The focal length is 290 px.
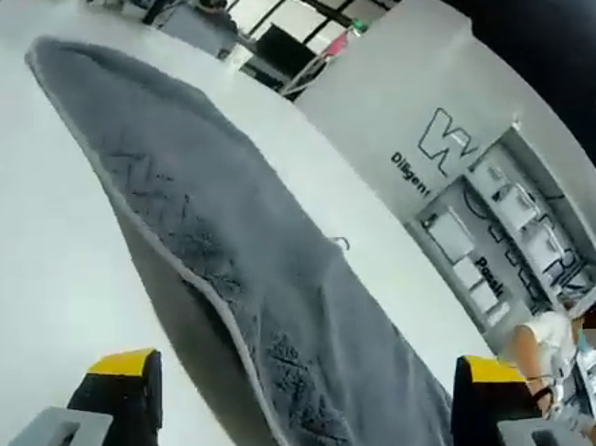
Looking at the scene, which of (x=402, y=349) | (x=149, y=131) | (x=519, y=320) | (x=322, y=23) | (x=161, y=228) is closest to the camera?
(x=161, y=228)

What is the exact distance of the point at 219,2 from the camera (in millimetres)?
2492

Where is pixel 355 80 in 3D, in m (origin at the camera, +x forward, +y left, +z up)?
(2.611, -0.583, 1.460)

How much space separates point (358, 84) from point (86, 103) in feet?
9.368

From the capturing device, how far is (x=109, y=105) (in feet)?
0.735

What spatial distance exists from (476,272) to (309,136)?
184.6 centimetres

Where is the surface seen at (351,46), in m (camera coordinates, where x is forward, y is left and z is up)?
(2.544, -0.557, 1.856)

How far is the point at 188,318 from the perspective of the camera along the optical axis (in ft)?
0.517

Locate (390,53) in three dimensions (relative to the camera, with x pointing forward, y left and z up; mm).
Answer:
(2417, -935, 1729)

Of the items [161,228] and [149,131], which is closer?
[161,228]

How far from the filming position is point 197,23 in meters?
1.983

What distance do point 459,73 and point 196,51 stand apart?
262.2 centimetres

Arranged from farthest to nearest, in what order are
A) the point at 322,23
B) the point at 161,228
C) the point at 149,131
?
the point at 322,23 → the point at 149,131 → the point at 161,228

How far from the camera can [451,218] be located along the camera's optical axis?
2053 millimetres

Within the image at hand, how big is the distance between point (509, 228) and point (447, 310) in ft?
4.804

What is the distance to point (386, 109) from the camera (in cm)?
256.8

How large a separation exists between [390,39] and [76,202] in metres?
3.120

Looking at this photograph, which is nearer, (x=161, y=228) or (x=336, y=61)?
(x=161, y=228)

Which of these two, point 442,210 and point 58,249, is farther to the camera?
point 442,210

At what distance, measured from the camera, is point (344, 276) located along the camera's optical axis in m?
0.332

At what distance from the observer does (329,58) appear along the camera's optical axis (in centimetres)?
249.9

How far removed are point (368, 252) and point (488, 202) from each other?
1751 millimetres

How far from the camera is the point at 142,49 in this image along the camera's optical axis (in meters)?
0.413
